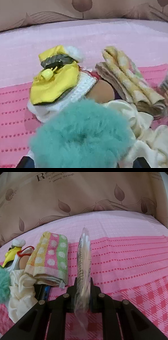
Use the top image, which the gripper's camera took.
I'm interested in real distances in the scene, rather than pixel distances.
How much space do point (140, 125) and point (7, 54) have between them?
0.287 m

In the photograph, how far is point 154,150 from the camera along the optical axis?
14.8 cm

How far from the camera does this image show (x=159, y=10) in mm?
490

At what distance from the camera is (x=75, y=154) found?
5.00 inches

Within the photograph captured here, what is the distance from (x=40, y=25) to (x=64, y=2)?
8.5 centimetres

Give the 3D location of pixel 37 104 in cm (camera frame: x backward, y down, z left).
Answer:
(-17.9, 2.1, 4.9)

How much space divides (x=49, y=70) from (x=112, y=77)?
0.287 ft

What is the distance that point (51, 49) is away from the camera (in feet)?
0.693

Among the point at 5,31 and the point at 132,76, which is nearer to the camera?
the point at 132,76

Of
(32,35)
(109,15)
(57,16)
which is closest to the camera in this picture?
(32,35)

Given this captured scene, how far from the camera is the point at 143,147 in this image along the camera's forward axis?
0.481 feet

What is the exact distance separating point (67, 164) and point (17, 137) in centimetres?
10.5

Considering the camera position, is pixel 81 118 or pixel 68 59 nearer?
pixel 81 118

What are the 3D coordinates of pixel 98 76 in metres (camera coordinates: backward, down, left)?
(-0.209, -0.010, -0.017)

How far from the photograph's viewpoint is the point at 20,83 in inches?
10.63

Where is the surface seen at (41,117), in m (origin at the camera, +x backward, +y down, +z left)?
(-0.199, 0.040, 0.051)

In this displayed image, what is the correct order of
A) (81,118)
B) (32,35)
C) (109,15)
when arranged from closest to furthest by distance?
1. (81,118)
2. (32,35)
3. (109,15)

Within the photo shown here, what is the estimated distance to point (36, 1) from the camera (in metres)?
0.374

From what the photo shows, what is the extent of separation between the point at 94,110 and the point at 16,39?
0.303 metres

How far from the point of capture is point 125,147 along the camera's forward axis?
135 mm

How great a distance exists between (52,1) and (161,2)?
33.6cm

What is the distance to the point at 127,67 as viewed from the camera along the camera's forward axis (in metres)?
0.239
